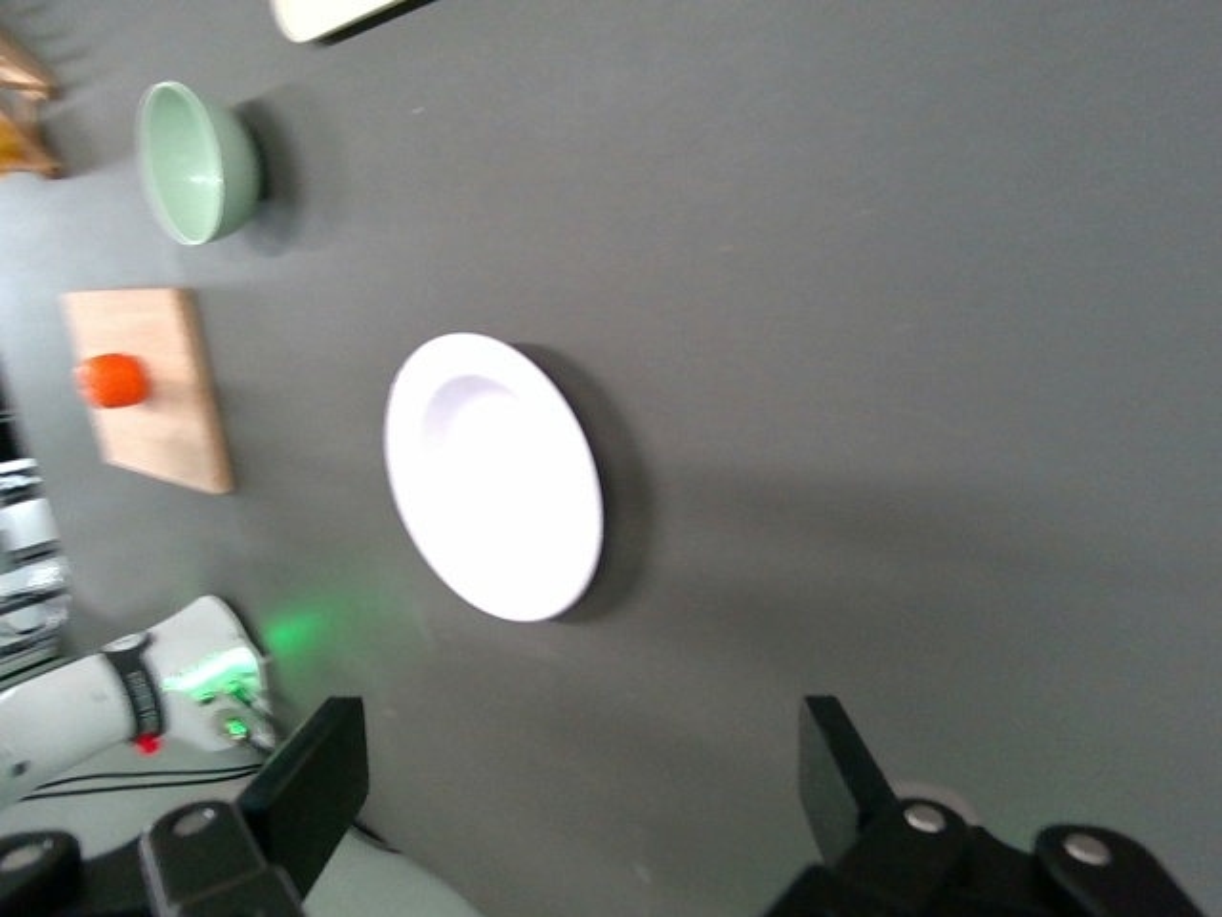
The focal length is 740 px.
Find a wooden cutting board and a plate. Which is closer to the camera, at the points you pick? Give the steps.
Wooden cutting board: pixel (167, 438), depth: about 92.7 cm
Plate: pixel (489, 463), depth: about 57.1 cm
Compare the depths: 57.1 < 92.7
Closer: plate
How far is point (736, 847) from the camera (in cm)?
53.9
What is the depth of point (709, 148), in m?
0.410
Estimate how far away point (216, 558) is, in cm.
95.9
